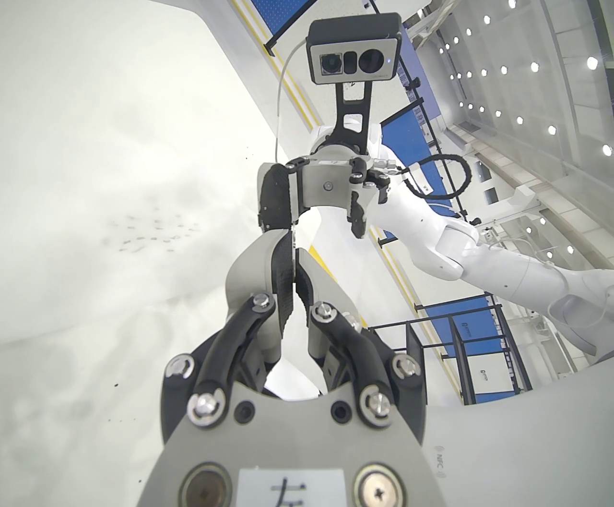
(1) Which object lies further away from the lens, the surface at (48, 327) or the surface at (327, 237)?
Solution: The surface at (327, 237)
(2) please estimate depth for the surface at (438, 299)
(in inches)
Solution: 141.9 in
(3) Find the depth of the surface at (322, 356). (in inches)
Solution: 3.6 in
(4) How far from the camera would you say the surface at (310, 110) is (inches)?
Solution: 101.9 in
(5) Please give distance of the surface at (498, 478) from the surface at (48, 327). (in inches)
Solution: 20.3 in
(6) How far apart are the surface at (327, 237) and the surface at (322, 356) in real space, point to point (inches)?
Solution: 83.7 in
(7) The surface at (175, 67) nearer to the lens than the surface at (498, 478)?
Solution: Nope
